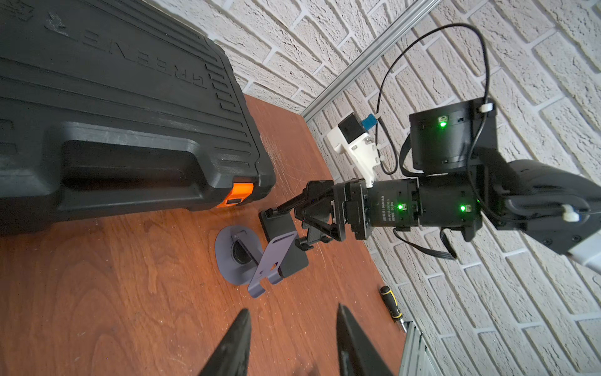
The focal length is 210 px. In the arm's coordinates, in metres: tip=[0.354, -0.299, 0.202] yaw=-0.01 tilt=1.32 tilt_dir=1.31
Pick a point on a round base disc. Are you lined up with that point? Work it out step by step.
Round base disc: pixel (238, 273)
Spot straight below the gripper: (155, 360)
Gap right in the image ≈ 0.069 m
Gap up in the image ≈ 0.098 m
Image right, in the arm's axes = (cos(yaw), sin(yaw)) = (cos(-0.01), sin(-0.01)) = (1.000, -0.010)
Image up, in the arm's axes = (-sin(yaw), cos(yaw)) = (0.010, 1.000)
Move = gap right * image right + gap up * image up = 0.069 * (1.000, -0.010) + 0.098 * (0.010, 1.000) = (0.070, 0.097) m
Goal = tip + move = (0.354, -0.299) + (0.070, 0.097) = (0.424, -0.202) m
Length of the move = sqrt(0.070^2 + 0.097^2) = 0.120 m
Lined up (within 0.02 m)? 0.120 >= 0.02, so no
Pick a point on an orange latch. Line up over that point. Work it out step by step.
Orange latch: pixel (241, 192)
Spot straight below the gripper: (155, 360)
Gap right in the image ≈ 0.019 m
Gap up in the image ≈ 0.168 m
Image right, in the arm's axes = (cos(yaw), sin(yaw)) = (cos(-0.01), sin(-0.01)) = (1.000, -0.010)
Image up, in the arm's axes = (-sin(yaw), cos(yaw)) = (0.010, 1.000)
Move = gap right * image right + gap up * image up = 0.019 * (1.000, -0.010) + 0.168 * (0.010, 1.000) = (0.021, 0.168) m
Goal = tip + move = (0.354, -0.299) + (0.021, 0.168) = (0.375, -0.131) m
Length of the move = sqrt(0.021^2 + 0.168^2) = 0.169 m
Lined up before the move (within 0.02 m)? 0.169 >= 0.02, so no
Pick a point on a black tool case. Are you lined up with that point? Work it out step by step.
Black tool case: pixel (128, 128)
Spot straight below the gripper: (155, 360)
Gap right in the image ≈ -0.111 m
Gap up in the image ≈ 0.147 m
Image right, in the arm's axes = (cos(yaw), sin(yaw)) = (cos(-0.01), sin(-0.01)) = (1.000, -0.010)
Image up, in the arm's axes = (-sin(yaw), cos(yaw)) = (0.010, 1.000)
Move = gap right * image right + gap up * image up = -0.111 * (1.000, -0.010) + 0.147 * (0.010, 1.000) = (-0.110, 0.148) m
Goal = tip + move = (0.354, -0.299) + (-0.110, 0.148) = (0.244, -0.151) m
Length of the move = sqrt((-0.110)^2 + 0.148^2) = 0.184 m
Lined up (within 0.02 m)? 0.184 >= 0.02, so no
